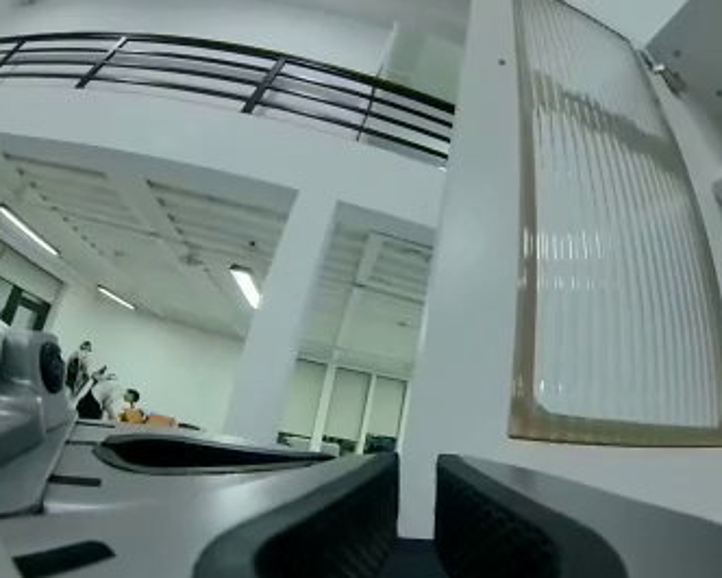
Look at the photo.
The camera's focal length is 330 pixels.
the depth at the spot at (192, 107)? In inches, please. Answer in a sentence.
The distance from the camera to the spot at (192, 107) is 71.1 inches.
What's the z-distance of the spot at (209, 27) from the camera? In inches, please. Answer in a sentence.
The distance from the camera to the spot at (209, 27) is 100.8 inches.
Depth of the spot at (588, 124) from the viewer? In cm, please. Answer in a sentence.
The range from the camera to the spot at (588, 124) is 21.9 centimeters.
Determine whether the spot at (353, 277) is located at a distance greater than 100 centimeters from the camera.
Yes.
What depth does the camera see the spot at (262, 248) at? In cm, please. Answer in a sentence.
Along the camera's viewing axis, the spot at (262, 248) is 293.5 centimeters out.
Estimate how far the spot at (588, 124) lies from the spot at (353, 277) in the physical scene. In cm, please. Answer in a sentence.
A straight line from the spot at (353, 277) to the spot at (588, 124) would be 263.4 centimeters long.
